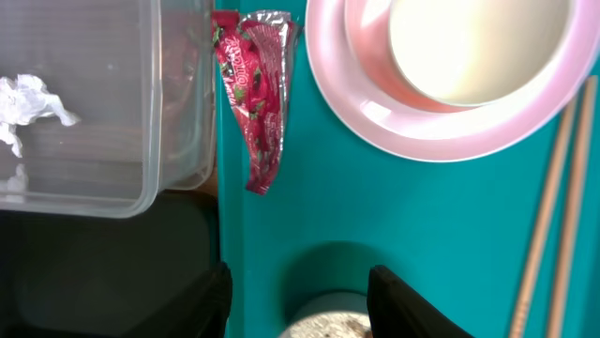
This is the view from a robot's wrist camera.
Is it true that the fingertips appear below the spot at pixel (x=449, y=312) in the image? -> No
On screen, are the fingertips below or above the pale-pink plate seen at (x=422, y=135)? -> Below
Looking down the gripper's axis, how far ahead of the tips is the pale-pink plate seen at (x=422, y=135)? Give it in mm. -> Approx. 136 millimeters
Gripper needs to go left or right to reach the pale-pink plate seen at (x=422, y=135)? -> Right
